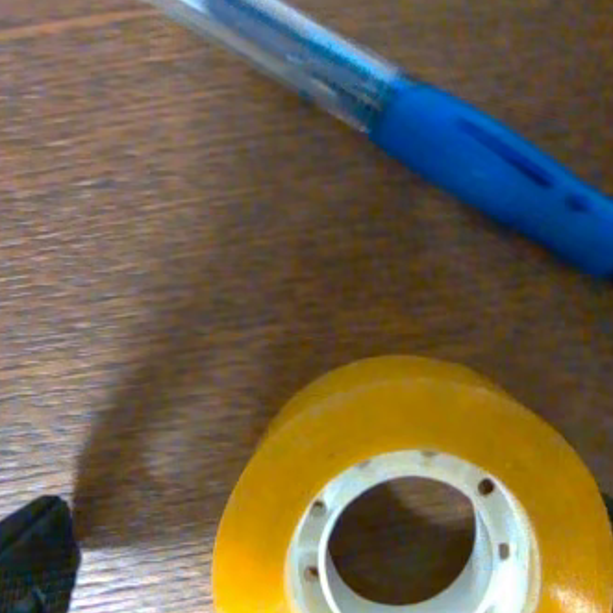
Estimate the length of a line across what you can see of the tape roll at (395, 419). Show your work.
Real span: about 4.4 cm
Edge pixels: (230, 500), (600, 500)
Span in the image = 600 - 230 = 370 px
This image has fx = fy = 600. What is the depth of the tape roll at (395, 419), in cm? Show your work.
Depth = focal length * real span / span in the image = 600 * 4.4 / 370 = 7.1 cm
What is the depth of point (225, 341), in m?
0.10
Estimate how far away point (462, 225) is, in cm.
9.6
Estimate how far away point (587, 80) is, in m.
0.09
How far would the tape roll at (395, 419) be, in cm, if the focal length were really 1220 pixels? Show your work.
Depth = focal length * real span / span in the image = 1220 * 4.4 / 370 = 14.5 cm
